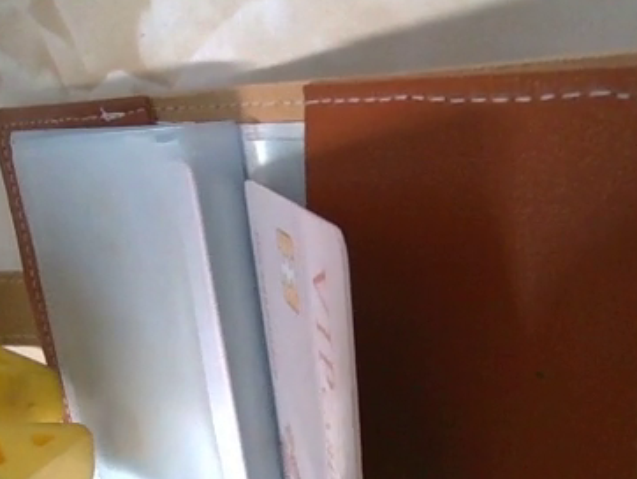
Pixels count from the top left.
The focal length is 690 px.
The whitish credit card @ (305, 375) sits 4.0 inches from the camera.
Depth comparison of the surface at (124, 48) and the brown cover @ (512, 323): the farther is the surface at (124, 48).
A straight line from the brown cover @ (512, 323) to the surface at (124, 48) would be 3.8 inches long.
A straight line from the whitish credit card @ (305, 375) to the surface at (280, 275) would be 0.6 inches long.
The 3D distance between the surface at (583, 293) and the surface at (90, 370) comes to 4.5 inches.
In camera coordinates, the surface at (280, 275) has a depth of 4.2 inches.
The surface at (212, 69) appears at a camera distance of 5.1 inches.
